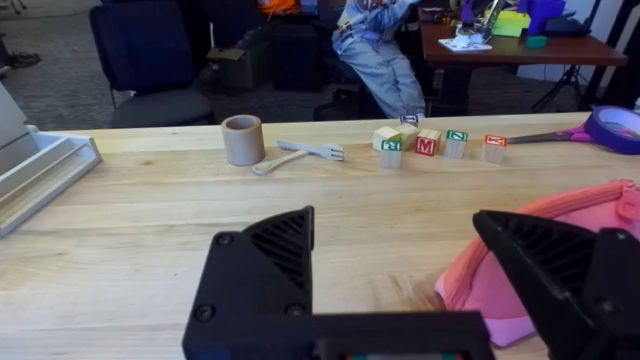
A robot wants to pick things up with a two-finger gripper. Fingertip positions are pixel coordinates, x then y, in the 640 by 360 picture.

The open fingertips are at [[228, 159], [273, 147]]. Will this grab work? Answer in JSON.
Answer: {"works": false, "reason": "slips"}

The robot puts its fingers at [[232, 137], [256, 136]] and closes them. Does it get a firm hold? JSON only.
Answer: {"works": false, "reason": "too_narrow"}

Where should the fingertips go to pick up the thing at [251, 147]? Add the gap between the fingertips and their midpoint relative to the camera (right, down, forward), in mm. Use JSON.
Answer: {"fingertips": [[217, 143], [269, 137]], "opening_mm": 79, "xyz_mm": [-113, -67, 563]}

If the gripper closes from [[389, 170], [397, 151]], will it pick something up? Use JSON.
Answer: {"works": true}

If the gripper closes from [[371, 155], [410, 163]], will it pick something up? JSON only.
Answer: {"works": true}

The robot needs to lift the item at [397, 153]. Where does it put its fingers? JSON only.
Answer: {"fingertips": [[373, 157], [406, 161]]}

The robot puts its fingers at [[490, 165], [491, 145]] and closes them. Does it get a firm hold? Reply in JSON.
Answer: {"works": true}

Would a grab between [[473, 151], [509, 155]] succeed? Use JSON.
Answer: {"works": true}

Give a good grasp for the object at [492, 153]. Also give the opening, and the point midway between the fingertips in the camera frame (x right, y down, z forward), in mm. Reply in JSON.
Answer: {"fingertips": [[473, 151], [509, 158]], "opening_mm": 50, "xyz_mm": [263, -44, 549]}

